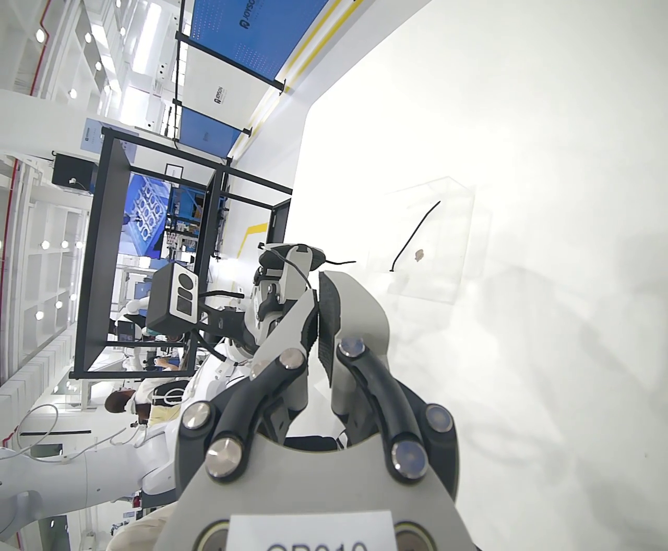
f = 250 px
- Which object, point 336,202 or point 470,491, has more distance to the camera?
- Point 336,202
- How far is point 470,491 from point 536,84, in cm?
- 36.7 cm
- How far away from the viewer does point 536,84 sit, in cm?
- 20.0 cm
- So how far away from us is point 122,174 in this picture, in cm?
- 87.6 cm
- Quick one: point 525,227 or point 320,538, which is farther out from the camera?
- Point 525,227
- I'd like the distance from the camera to point 167,248. Use cm.
- 349.6 cm
- How far do you reckon point 122,174 is from point 320,538, in cm?
- 117.0 cm
